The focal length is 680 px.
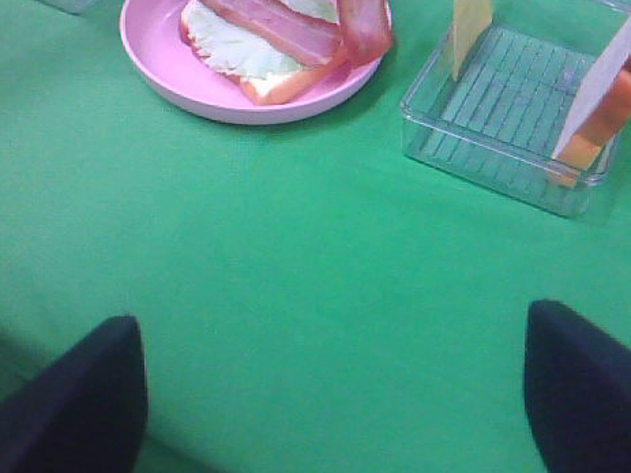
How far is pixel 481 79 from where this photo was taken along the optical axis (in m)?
0.514

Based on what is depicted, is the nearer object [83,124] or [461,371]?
[461,371]

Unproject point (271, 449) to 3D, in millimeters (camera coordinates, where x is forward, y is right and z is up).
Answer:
(352, -22, -105)

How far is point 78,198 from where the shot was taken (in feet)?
1.447

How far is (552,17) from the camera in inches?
22.13

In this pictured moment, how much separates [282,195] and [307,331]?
99mm

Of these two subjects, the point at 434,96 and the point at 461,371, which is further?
the point at 434,96

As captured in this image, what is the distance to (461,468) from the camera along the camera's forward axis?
1.137ft

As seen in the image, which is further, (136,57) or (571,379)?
(136,57)

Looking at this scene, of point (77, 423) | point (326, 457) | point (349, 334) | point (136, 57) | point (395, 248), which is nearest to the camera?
point (77, 423)

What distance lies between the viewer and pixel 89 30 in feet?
1.772

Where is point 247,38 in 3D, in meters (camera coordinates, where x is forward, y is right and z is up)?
(0.497, -0.051, 0.147)

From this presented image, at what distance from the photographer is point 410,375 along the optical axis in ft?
1.226

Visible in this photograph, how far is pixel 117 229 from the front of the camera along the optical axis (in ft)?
1.402

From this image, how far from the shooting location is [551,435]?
11.2cm

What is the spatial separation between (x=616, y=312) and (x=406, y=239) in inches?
5.00

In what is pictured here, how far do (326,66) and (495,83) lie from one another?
132 mm

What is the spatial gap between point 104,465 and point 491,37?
20.21 inches

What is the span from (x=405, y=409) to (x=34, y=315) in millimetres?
215

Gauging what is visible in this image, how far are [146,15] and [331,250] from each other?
10.09 inches

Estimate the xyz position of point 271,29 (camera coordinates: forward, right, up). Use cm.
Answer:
(49.3, -3.2, 15.3)

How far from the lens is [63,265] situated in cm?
41.3

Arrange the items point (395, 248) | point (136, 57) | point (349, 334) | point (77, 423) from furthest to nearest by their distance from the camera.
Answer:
point (136, 57) → point (395, 248) → point (349, 334) → point (77, 423)
